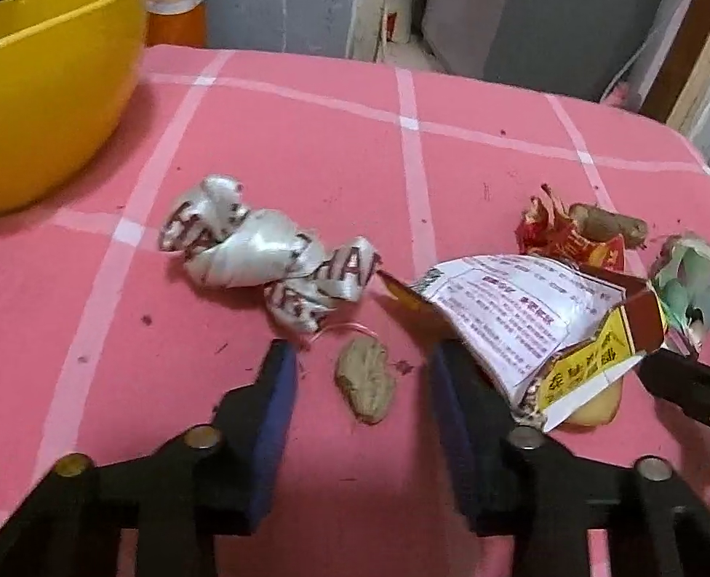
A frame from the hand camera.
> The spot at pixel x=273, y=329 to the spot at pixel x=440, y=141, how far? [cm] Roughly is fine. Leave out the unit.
13
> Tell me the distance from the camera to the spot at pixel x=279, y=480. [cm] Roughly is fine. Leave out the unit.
11
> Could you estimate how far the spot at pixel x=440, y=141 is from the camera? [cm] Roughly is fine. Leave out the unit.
21
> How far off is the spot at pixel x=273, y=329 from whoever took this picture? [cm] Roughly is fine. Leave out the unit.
13
